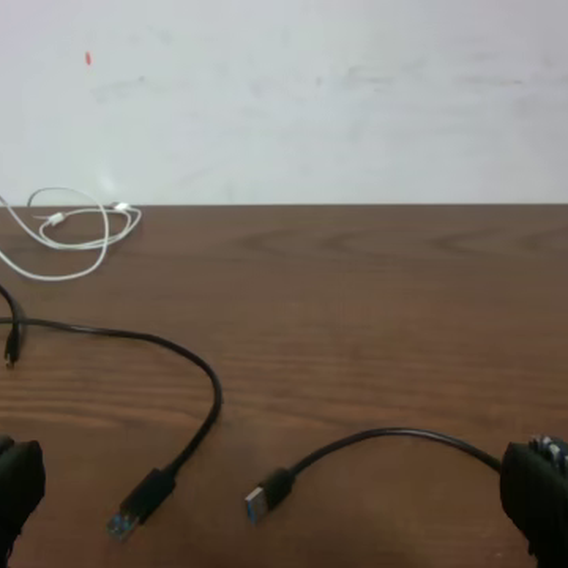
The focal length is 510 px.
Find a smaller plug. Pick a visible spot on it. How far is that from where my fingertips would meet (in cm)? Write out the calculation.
Where the fingertips would meet: at (271, 466), depth ~ 9.5 cm
Smaller plug: at (270, 491), depth ~ 27.1 cm
Ahead = object depth - fingertip depth = 27.1 - 9.5 = 17.6 cm
Right of the fingertips ~ -0.2 cm
Down from the fingertips ~ 7.6 cm
Straight-line distance = sqrt(ahead**2 + right**2 + down**2) = sqrt(17.6**2 + (-0.2)**2 + 7.6**2) = 19.2 cm
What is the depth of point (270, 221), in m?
0.573
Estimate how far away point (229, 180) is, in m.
0.601
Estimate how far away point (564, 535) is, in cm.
8.3
